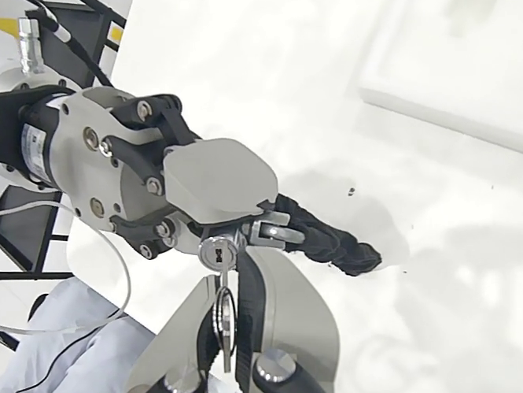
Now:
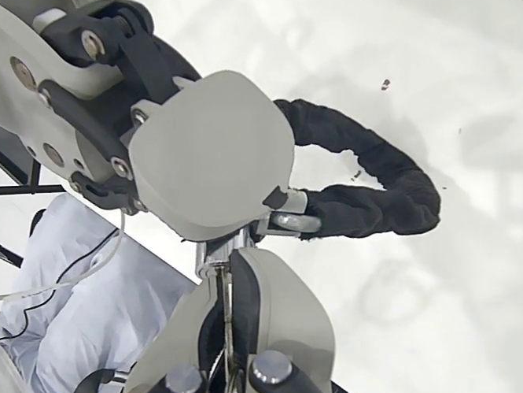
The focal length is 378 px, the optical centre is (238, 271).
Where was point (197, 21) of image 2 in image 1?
hidden
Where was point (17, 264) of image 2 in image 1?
[13, 347]
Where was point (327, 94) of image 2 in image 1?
[305, 198]
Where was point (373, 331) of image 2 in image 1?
out of view
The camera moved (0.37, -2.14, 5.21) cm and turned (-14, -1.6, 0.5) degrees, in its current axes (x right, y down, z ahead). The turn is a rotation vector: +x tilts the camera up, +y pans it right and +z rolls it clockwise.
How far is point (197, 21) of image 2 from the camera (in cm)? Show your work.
In image 1: hidden, so can't triangulate
Estimated depth: about 42.9 cm
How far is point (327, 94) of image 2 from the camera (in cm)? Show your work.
In image 1: (305, 198)
Lens distortion: small
With the camera's turn undone = (305, 198) rotated by (14, 1.6, -0.5) degrees = (321, 94)
Shift in x = 321 - 327 = -6 px, too small to triangulate
Estimated depth: about 36.7 cm
